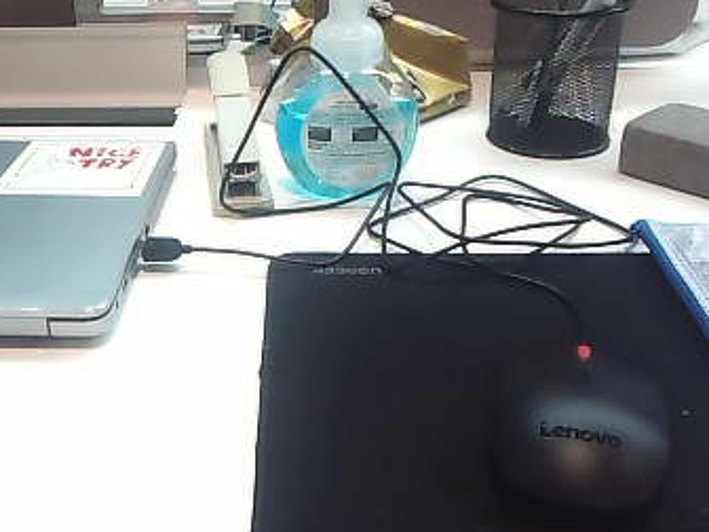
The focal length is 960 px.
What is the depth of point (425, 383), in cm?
41.2
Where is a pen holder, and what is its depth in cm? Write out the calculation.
Location: (558, 72)
Opposite edges: (554, 158), (562, 8)
Apparent span = sqrt((562 - 554)^2 + (158 - 8)^2) = 150 px
Real span ≈ 10.0 cm
Distance = focal length * real span / apparent span = 960 * 10.0 / 150 = 64.0 cm
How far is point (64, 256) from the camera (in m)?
0.488
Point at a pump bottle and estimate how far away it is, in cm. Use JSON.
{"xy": [347, 112], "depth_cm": 56.8}
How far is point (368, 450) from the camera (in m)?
0.373
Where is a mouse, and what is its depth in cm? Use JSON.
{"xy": [579, 435], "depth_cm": 33.4}
